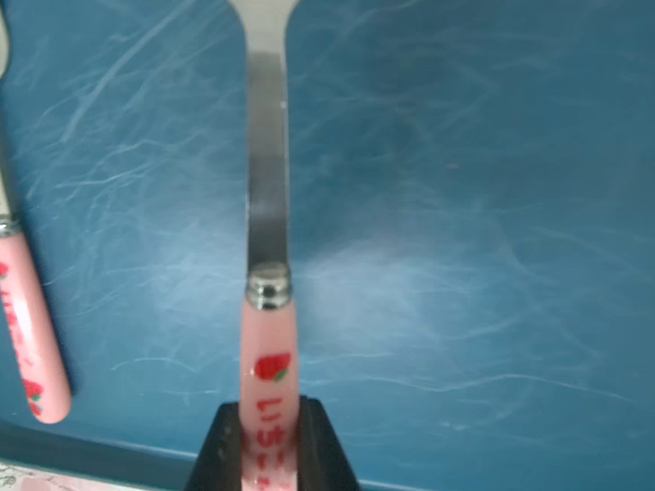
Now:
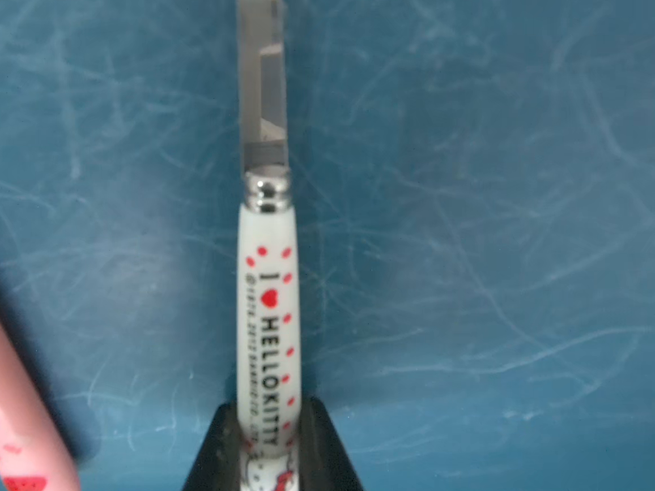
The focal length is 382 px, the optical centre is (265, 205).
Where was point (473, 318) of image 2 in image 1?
[422, 351]
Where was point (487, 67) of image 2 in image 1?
[436, 204]
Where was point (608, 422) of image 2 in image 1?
[515, 442]
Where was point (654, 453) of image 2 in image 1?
[550, 473]
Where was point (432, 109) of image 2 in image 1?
[402, 221]
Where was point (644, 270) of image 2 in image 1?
[535, 338]
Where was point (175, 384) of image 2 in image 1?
[223, 363]
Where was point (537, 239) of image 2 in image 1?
[465, 307]
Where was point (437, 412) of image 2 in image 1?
[395, 413]
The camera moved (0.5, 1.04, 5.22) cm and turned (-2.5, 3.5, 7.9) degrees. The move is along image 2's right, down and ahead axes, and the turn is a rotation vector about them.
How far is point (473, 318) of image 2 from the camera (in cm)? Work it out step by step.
Same point in image 1: (422, 351)
Lens distortion: small, but non-square pixels can throw off triangulation
Estimated depth ≈ 8.7 cm
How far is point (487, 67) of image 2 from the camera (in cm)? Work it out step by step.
Same point in image 1: (436, 204)
Lens distortion: small, but non-square pixels can throw off triangulation
Estimated depth ≈ 6.7 cm
